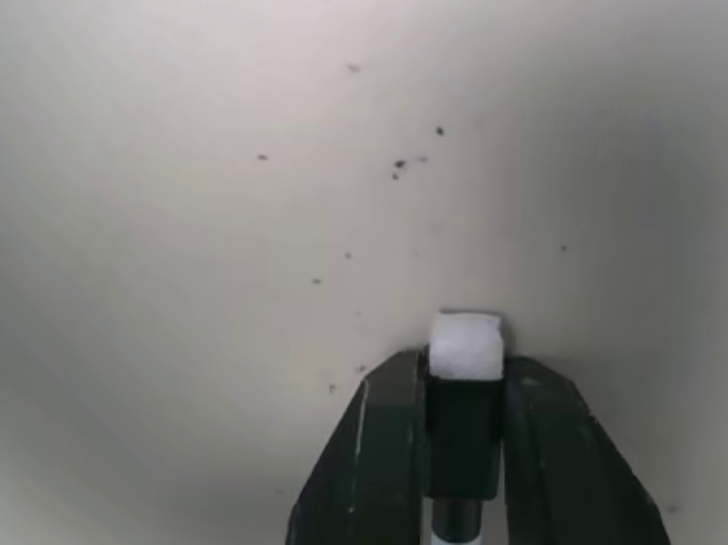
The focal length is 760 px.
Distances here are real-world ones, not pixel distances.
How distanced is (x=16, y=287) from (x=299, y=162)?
5.6 centimetres

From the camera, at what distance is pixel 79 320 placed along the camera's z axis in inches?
5.11

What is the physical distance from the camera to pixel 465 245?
0.111 meters

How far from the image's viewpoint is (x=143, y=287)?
0.125m

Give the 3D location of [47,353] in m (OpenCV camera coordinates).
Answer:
(-0.056, 0.014, 0.134)

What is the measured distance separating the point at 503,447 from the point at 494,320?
0.020 meters

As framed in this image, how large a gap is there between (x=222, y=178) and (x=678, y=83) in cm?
6.4

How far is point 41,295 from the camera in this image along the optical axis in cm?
12.9

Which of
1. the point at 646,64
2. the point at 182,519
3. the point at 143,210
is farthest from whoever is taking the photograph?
the point at 182,519

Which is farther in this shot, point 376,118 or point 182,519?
point 182,519

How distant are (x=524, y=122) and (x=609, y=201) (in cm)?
1.6

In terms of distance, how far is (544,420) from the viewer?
0.100 meters

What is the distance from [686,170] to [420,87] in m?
0.037

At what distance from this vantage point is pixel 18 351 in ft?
0.444

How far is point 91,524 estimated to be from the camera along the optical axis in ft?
0.496

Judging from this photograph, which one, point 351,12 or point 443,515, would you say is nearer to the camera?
point 351,12

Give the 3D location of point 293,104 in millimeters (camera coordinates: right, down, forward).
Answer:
(-10, -23, 107)

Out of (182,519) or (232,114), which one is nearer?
(232,114)

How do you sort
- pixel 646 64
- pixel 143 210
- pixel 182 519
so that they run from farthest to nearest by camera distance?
pixel 182 519 → pixel 143 210 → pixel 646 64

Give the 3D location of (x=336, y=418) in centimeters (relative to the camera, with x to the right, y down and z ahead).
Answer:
(-0.5, 2.5, 12.9)

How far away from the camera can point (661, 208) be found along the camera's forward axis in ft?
0.341

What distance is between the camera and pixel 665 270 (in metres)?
0.107

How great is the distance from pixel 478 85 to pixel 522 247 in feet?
0.078
